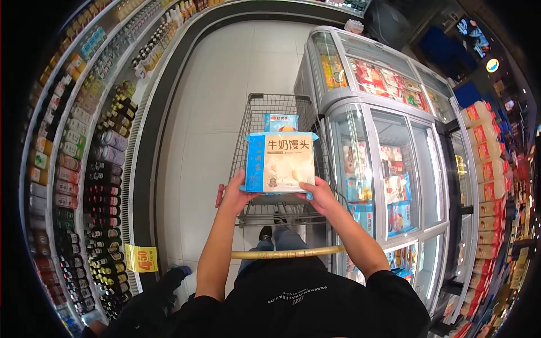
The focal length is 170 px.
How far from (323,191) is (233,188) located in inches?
10.07

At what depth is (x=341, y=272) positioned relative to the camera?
76.6cm

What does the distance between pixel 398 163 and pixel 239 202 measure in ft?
4.06

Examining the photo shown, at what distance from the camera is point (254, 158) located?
0.55m

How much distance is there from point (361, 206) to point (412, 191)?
0.55m

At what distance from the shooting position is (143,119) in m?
1.04

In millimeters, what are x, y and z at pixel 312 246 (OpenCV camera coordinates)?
(224, 544, 1236)

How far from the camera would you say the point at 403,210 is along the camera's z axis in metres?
1.04

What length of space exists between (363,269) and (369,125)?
64.2cm

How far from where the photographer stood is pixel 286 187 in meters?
0.53

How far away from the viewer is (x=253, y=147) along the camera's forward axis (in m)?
0.57

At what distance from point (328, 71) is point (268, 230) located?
1.42m

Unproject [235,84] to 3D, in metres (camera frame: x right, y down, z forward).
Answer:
(-0.525, -1.007, 1.679)

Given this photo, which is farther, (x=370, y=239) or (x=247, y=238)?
(x=247, y=238)

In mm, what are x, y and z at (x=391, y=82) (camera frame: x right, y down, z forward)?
(964, -826, 1149)

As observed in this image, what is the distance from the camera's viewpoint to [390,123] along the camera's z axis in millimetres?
884

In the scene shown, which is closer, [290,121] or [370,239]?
[370,239]

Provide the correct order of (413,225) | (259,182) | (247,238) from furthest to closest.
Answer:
(247,238) > (413,225) > (259,182)

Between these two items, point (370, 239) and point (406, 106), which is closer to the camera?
point (370, 239)

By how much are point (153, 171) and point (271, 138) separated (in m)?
1.28

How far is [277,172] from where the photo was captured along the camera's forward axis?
0.54m

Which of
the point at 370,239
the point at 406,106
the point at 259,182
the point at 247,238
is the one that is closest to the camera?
the point at 370,239

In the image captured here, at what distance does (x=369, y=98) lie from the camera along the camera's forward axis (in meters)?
0.81
